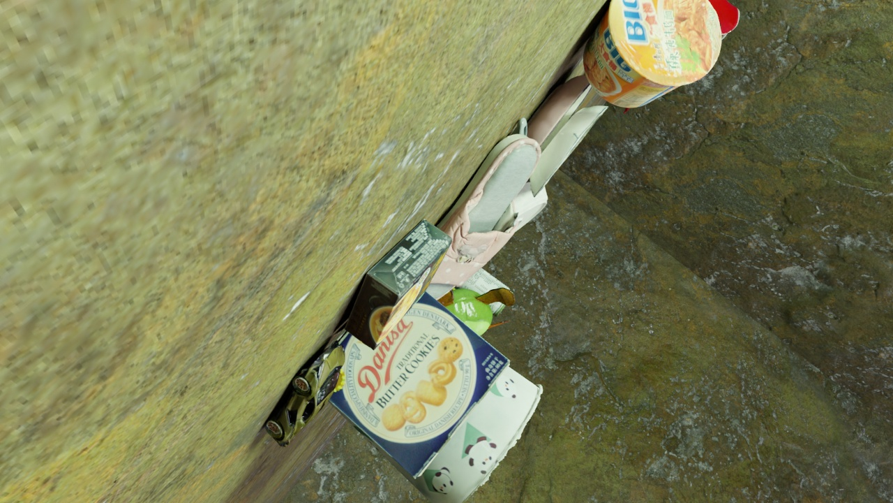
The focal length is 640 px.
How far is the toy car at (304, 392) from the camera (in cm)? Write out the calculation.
Edges: (343, 348), (271, 436)
Physical size across the view ≈ 13.0 cm
Size in pixels = √((343 − 271)² + (436 − 348)²) = 114 px
Depth = focal length × physical size ÷ size in pixels = 640 × 13.0 ÷ 114 = 73.0 cm
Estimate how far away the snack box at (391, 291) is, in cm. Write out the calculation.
Edges: (440, 230), (350, 334)
Physical size across the view ≈ 15.2 cm
Size in pixels = √((440 − 350)² + (334 − 230)²) = 138 px
Depth = focal length × physical size ÷ size in pixels = 640 × 15.2 ÷ 138 = 70.5 cm
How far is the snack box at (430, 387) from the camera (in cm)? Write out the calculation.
Edges: (455, 315), (361, 432)
Physical size across the view ≈ 18.6 cm
Size in pixels = √((455 − 361)² + (432 − 315)²) = 150 px
Depth = focal length × physical size ÷ size in pixels = 640 × 18.6 ÷ 150 = 79.4 cm
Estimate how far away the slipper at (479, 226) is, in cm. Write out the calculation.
Edges: (537, 142), (430, 295)
Physical size across the view ≈ 24.5 cm
Size in pixels = √((537 − 430)² + (295 − 142)²) = 187 px
Depth = focal length × physical size ÷ size in pixels = 640 × 24.5 ÷ 187 = 83.9 cm
